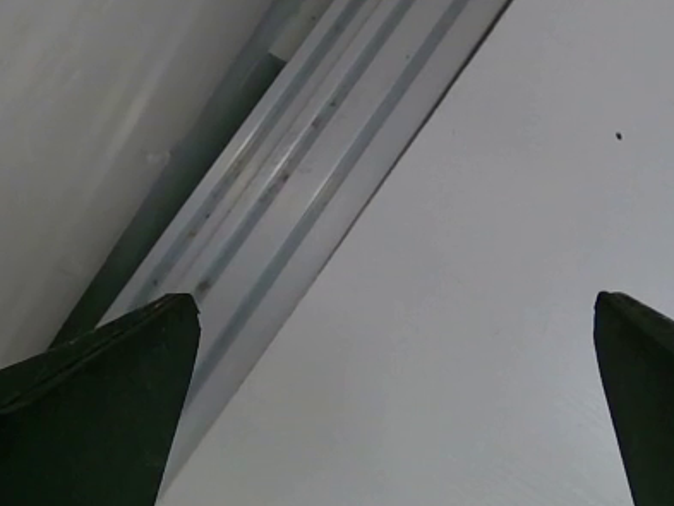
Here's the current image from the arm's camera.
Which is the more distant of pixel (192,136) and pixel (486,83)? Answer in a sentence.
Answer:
Between pixel (192,136) and pixel (486,83), the one lying at greater depth is pixel (192,136).
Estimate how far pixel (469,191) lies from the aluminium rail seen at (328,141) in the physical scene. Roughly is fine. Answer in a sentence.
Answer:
The Euclidean distance from the aluminium rail seen at (328,141) to pixel (469,191) measures 9 cm.
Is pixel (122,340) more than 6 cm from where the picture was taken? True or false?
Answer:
true
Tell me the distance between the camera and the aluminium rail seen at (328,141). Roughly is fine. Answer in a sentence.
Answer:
The depth at the aluminium rail seen at (328,141) is 42 cm.
